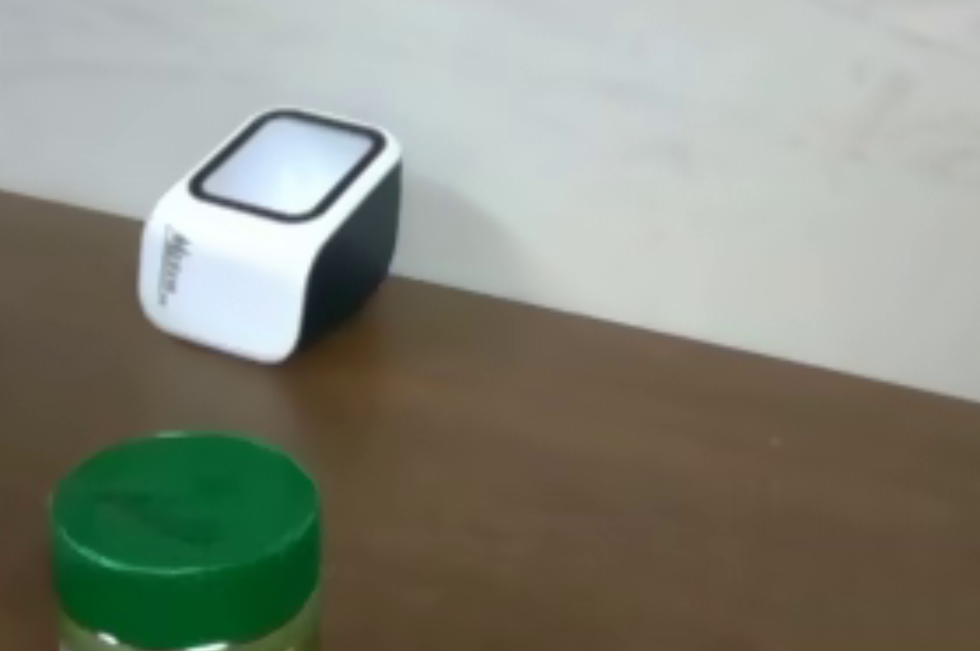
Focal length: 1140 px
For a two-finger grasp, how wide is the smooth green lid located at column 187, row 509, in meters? A grasp on the smooth green lid located at column 187, row 509 requires a jaw opening of about 0.061 meters.
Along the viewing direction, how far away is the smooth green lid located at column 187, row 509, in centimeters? The distance between the lens and the smooth green lid located at column 187, row 509 is 28.0 centimeters.
